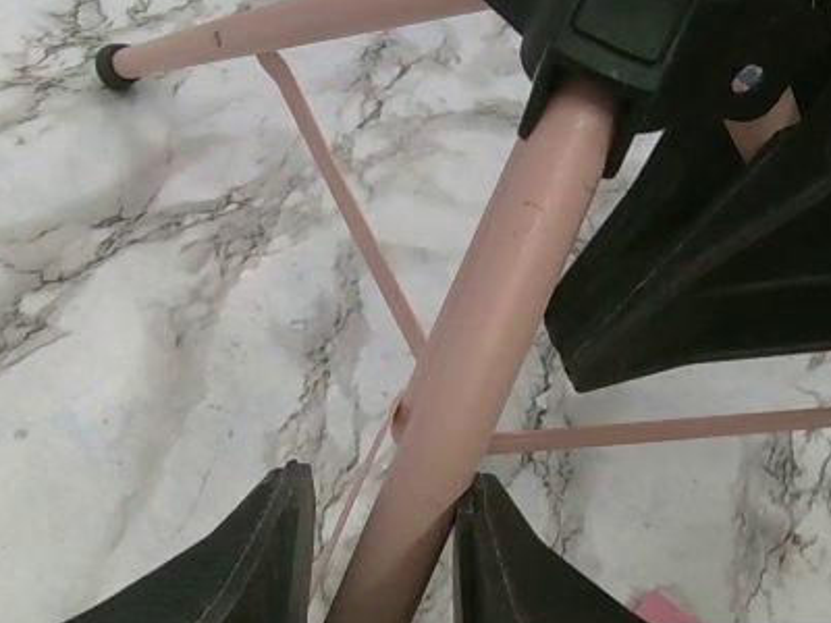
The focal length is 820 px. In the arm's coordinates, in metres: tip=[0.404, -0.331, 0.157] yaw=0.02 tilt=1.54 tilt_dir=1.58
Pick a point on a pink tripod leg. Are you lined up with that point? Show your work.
Pink tripod leg: pixel (476, 381)
Spot straight below the gripper: (383, 493)
Gap right in the picture ≈ 0.008 m
Gap up in the picture ≈ 0.004 m
Picture right, in the arm's axes = (cos(yaw), sin(yaw)) = (cos(0.02), sin(0.02)) = (1.000, 0.020)
Picture up, in the arm's axes = (-sin(yaw), cos(yaw)) = (-0.020, 1.000)
Move = gap right × picture right + gap up × picture up = 0.008 × (1.000, 0.020) + 0.004 × (-0.020, 1.000) = (0.008, 0.004) m
Target = tip + move = (0.404, -0.331) + (0.008, 0.004) = (0.412, -0.327) m
Length of the move = √(0.008² + 0.004²) = 0.009 m
Lined up (within 0.02 m)? 0.009 < 0.02, so yes
